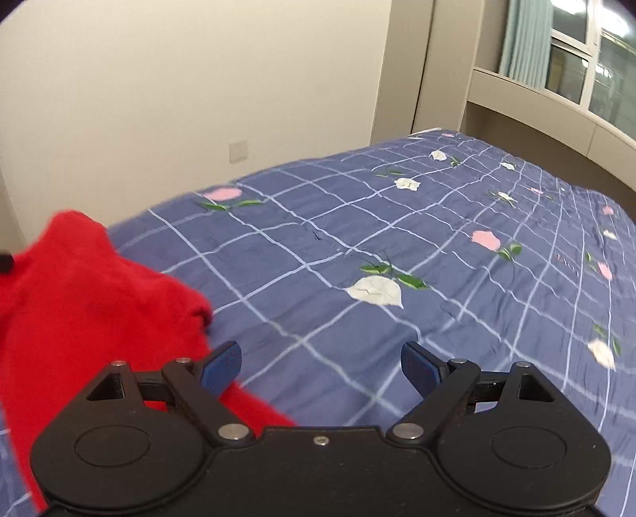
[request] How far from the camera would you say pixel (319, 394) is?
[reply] 17.9 centimeters
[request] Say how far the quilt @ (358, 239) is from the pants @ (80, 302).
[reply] 27.1 centimeters
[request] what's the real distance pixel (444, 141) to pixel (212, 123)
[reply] 82.1 centimeters
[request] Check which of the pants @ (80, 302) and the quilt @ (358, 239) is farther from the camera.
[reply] the quilt
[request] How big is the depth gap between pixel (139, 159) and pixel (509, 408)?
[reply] 77.7 centimeters
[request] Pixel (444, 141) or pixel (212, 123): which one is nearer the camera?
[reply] pixel (444, 141)
